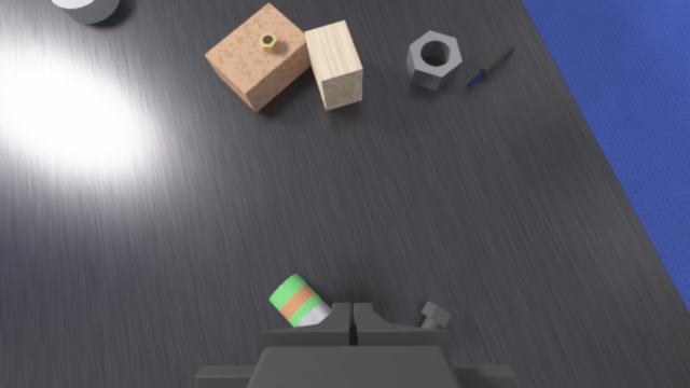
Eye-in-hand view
Prompt: From the camera, how far is the spot at <590, 192>? Reply in plain English.
Response: I'd say 27.1 centimeters.

Prompt: Let me know the depth of the nut at <268, 38>. Reply in plain English.
Response: Around 27.7 centimeters.

Prompt: Estimate the distance from the camera to the plug at <493, 65>. Reply in plain English.
Response: Somewhere near 29.2 centimeters.

Prompt: Give me the direct distance from the spot at <399, 253> to the nut at <268, 38>. Reply in plain English.
Response: Around 19.8 centimeters, point to point.

Prompt: distance camera the bolt at <436, 317>
Reply in plain English.
Response: It's about 23.4 centimeters away.

Prompt: Looking at this photo, what's the depth of the spot at <138, 299>? Reply in plain English.
Response: Approximately 26.3 centimeters.

Prompt: Assess if the battery at <299, 303> is at a larger distance from the camera than the box at <258, 64>. Answer yes or no.
Response: No.

